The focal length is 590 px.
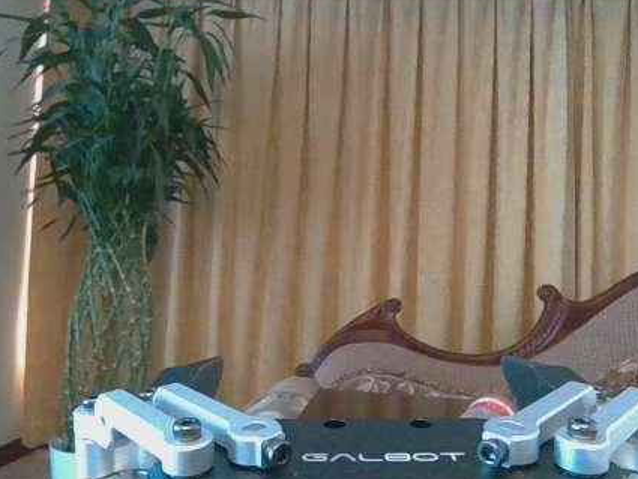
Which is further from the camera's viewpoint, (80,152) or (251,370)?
(251,370)

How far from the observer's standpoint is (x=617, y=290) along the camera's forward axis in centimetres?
206.5

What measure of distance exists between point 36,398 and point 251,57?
1933 mm

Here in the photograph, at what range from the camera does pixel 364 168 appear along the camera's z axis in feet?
8.932

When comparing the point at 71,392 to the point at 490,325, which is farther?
the point at 490,325

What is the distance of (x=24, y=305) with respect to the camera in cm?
288.2

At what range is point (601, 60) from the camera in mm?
2610

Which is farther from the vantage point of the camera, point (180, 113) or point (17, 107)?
point (17, 107)

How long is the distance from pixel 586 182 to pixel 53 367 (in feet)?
8.612

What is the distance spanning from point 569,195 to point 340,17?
4.386 feet

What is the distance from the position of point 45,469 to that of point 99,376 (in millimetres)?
763

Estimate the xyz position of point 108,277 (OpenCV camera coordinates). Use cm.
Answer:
(-74.8, 13.3, 212.8)

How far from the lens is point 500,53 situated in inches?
104.61

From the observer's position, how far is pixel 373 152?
2720 millimetres

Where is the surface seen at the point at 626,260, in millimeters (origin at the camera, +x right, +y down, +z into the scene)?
(1374, 93, 2592)

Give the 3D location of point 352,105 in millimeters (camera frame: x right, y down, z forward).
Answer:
(156, -624, 2745)

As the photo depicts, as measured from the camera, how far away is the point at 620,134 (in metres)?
2.605

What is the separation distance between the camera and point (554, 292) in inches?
82.33

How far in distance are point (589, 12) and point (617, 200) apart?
0.867 m

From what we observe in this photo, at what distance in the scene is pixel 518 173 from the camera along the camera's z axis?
2598mm

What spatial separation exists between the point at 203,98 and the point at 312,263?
89.0 cm
